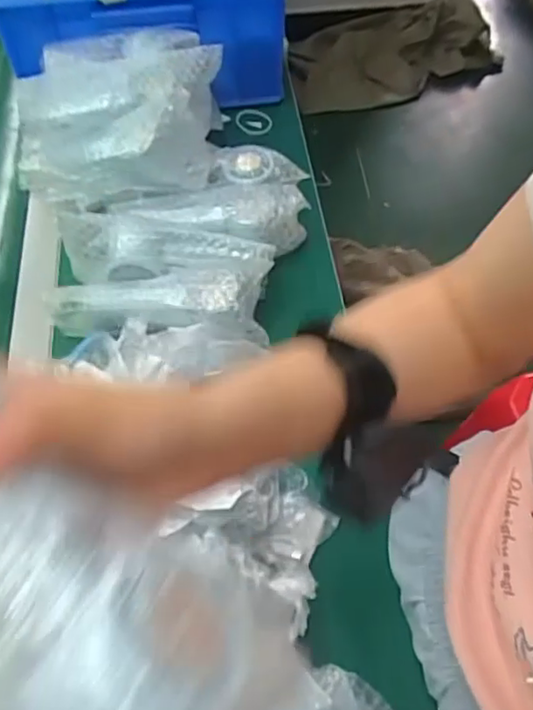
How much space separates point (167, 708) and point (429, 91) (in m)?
2.327

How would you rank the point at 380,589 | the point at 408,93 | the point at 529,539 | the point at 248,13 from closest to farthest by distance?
the point at 529,539
the point at 380,589
the point at 248,13
the point at 408,93

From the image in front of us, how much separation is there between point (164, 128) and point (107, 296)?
17.0 centimetres

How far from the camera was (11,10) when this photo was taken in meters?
0.648

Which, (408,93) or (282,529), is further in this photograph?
(408,93)

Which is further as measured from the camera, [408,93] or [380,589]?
[408,93]

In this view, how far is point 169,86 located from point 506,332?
1.460 feet

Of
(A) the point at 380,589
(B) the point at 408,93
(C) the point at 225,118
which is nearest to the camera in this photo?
(A) the point at 380,589

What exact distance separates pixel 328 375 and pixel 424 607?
0.218m

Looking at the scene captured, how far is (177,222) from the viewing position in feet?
2.028

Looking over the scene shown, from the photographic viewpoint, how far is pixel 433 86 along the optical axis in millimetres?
2165

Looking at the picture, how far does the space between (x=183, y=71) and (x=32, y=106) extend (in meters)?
0.161

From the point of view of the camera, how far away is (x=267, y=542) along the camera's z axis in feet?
1.619

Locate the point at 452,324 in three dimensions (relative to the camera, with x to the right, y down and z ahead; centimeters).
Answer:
(10.5, -1.7, 34.7)

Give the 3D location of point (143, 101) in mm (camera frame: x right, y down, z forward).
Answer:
(-125, -257, 621)

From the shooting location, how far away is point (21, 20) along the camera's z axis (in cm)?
65.8

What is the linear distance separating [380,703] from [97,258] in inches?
16.92

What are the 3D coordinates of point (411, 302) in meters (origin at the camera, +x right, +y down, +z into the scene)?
(0.081, -0.029, 0.342)

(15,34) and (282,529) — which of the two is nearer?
(282,529)

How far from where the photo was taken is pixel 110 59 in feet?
2.118

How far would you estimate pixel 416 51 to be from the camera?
2166mm

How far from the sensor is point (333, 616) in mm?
479

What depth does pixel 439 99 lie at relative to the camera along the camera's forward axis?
2161 millimetres
